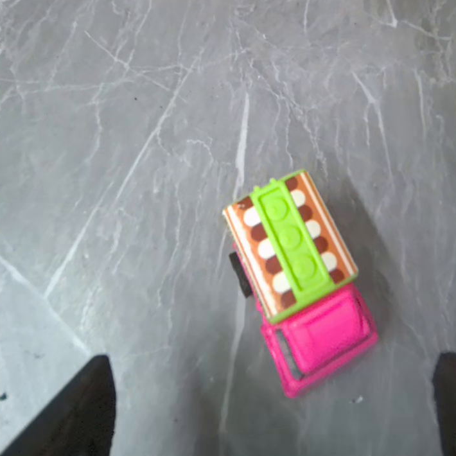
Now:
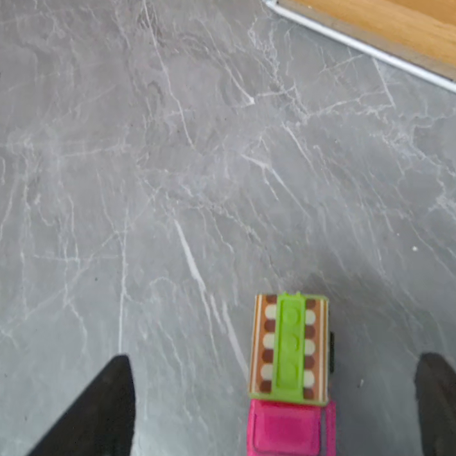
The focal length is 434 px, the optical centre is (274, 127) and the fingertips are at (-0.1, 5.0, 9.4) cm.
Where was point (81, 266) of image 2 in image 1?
[127, 75]
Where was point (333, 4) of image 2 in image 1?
out of view
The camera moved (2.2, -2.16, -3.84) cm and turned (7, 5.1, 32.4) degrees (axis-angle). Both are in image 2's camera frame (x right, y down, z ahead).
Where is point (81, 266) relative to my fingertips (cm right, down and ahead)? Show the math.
Match in image 1: (127, 75)
Lens distortion: small, but non-square pixels can throw off triangulation
Depth by eye ≈ 19.0 cm
Right of the camera ≈ -8.5 cm
Down from the camera ≈ 5.7 cm
From the fingertips = (right, down, depth) − fingertips = (-8.5, 5.7, 19.0) − (-0.1, 5.0, 9.4) = (-8.4, 0.7, 9.6) cm
If I closed now, would that point be between the fingertips? no
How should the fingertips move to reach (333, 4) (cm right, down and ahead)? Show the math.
Match in image 1: out of view, so can't triangulate
Depth by eye ≈ 22.6 cm
Right of the camera ≈ 3.1 cm
Down from the camera ≈ -6.0 cm
From the fingertips = (right, down, depth) − fingertips = (3.1, -6.0, 22.6) − (-0.1, 5.0, 9.4) = (3.2, -11.0, 13.2) cm
If I closed now, would that point be between the fingertips? no
